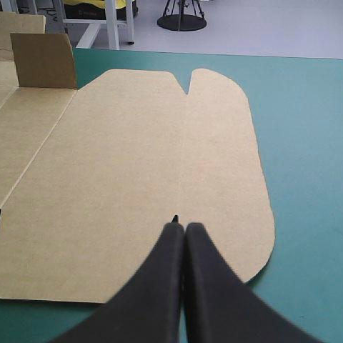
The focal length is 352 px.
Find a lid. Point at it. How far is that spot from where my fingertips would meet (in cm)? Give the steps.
Where the fingertips would meet: at (184, 247), depth ≈ 12.2 cm
Lid: at (152, 165), depth ≈ 42.0 cm
Ahead = object depth − fingertip depth = 42.0 − 12.2 = 29.8 cm
Right of the fingertips ≈ -3.4 cm
Down from the fingertips ≈ -1.9 cm
Straight-line distance = √(ahead² + right² + down²) = √(29.8² + (-3.4)² + (-1.9)²) = 30.1 cm
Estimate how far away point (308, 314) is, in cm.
28.6
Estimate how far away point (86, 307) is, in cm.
28.2
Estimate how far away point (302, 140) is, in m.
0.483
